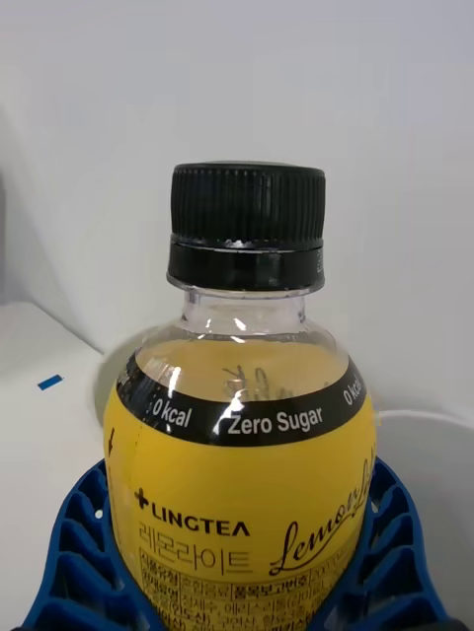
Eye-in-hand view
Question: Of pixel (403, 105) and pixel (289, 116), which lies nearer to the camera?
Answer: Of pixel (403, 105) and pixel (289, 116), the shallower in depth is pixel (403, 105).

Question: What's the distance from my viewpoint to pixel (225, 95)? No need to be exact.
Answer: From where the picture was taken, pixel (225, 95) is about 13in away.

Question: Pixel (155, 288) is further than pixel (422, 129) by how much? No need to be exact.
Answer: Pixel (155, 288) is farther from the camera than pixel (422, 129) by 10in.

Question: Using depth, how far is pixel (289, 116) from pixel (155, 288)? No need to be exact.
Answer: A string stretched from pixel (289, 116) to pixel (155, 288) would measure 11in.

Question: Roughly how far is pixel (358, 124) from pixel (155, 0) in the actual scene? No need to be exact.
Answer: Pixel (358, 124) and pixel (155, 0) are 9in apart.

